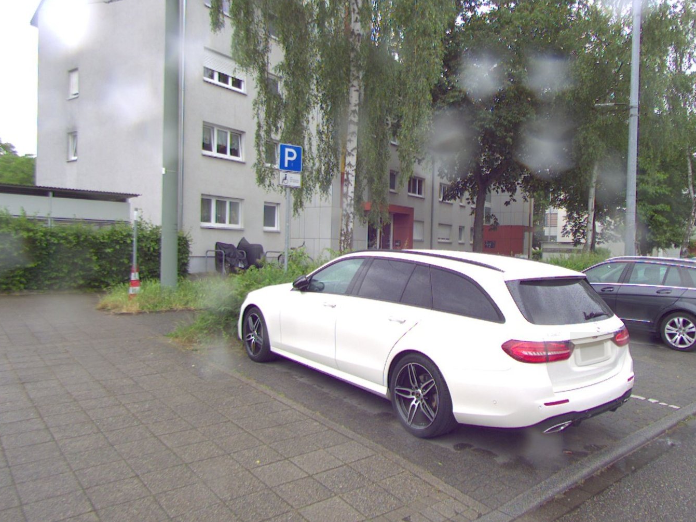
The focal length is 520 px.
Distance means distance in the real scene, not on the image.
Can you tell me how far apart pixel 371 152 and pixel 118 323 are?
6.92 m

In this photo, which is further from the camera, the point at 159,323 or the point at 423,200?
the point at 423,200

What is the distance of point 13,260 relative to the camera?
39.0 ft

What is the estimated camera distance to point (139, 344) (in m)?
7.06

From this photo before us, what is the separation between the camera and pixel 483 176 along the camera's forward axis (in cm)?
2468

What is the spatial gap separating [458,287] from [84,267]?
11125 mm

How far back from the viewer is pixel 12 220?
39.8ft

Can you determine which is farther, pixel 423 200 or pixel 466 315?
pixel 423 200

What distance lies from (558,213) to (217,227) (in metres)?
51.6

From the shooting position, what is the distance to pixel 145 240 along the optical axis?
13404 millimetres

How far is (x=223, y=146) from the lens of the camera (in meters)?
23.0

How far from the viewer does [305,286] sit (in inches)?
227

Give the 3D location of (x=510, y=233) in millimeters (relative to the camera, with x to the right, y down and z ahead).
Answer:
(12301, -1988, 38103)

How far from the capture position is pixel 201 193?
19814mm

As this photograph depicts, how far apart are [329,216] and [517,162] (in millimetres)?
8767

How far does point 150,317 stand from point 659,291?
8590mm

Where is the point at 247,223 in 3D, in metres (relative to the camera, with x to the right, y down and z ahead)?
(-4.07, -1.49, 21.47)

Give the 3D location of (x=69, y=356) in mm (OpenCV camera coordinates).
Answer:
(-3272, 1079, 6335)

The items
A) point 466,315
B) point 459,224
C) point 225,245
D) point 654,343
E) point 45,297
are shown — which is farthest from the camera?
point 459,224

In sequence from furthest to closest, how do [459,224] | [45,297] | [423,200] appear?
[459,224]
[423,200]
[45,297]

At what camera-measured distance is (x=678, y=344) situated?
7967mm

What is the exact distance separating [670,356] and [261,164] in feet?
29.9

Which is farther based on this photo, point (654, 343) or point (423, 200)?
point (423, 200)
